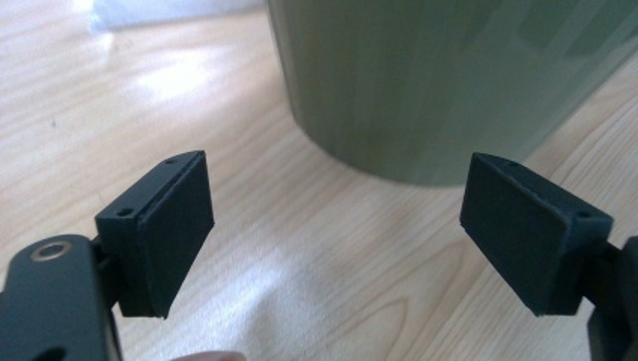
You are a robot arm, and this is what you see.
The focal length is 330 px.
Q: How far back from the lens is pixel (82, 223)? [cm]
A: 15.8 centimeters
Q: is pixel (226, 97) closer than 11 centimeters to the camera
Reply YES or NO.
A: NO
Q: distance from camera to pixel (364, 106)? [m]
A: 0.135 meters
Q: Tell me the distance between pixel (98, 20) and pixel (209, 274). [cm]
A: 24.9 centimeters
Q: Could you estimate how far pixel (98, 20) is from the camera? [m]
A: 0.264 meters
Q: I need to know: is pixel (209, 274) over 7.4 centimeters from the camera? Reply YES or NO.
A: YES
